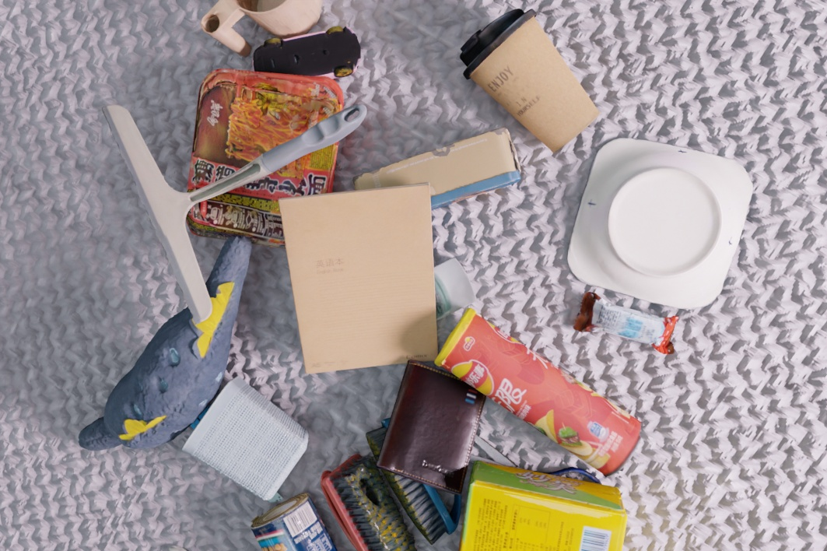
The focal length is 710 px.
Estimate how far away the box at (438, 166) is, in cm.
75.3
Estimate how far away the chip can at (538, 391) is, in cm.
75.1
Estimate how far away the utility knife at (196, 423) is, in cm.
84.7
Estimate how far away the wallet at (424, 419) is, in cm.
76.8
